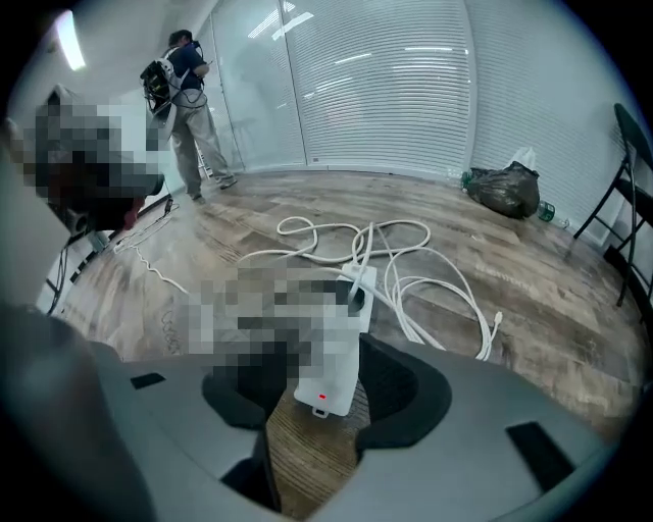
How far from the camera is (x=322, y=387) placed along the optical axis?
0.434ft

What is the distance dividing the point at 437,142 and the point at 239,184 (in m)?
1.532

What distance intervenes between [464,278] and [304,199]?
582 millimetres

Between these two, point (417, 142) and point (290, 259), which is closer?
point (290, 259)

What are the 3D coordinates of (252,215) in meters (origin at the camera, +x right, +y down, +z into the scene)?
(-0.284, -0.164, 0.560)

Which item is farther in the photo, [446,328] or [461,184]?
[461,184]

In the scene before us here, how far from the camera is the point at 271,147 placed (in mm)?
1256

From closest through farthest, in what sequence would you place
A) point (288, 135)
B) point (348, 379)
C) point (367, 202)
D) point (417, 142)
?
point (348, 379)
point (367, 202)
point (417, 142)
point (288, 135)

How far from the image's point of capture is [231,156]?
175.1 centimetres

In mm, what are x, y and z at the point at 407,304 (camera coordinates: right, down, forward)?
(122, 69, 206)

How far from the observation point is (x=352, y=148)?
882 mm

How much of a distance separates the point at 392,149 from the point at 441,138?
281mm

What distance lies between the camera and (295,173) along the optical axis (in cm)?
112.0

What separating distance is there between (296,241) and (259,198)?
1.721ft

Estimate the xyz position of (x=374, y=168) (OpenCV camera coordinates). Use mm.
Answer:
(316, -562, 870)

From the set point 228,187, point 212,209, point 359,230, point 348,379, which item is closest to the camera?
point 348,379

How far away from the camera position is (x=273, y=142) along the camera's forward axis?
120.8cm

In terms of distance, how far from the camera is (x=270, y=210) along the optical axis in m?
0.567

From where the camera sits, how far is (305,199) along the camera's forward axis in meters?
0.604

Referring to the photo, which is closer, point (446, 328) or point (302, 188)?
point (446, 328)

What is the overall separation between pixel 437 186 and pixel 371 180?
0.325 metres

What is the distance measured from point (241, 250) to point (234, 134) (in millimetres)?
2052

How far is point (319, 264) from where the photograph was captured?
11.70 inches
